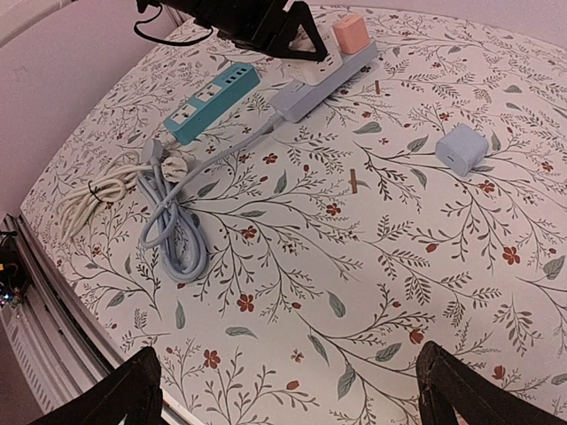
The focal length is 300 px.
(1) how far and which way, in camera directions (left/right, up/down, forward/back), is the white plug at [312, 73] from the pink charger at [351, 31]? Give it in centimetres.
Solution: 5.3 centimeters left, then 6.8 centimeters down, then 0.5 centimeters back
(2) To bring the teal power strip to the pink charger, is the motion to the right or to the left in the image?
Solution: Right
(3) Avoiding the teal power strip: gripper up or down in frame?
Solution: Down
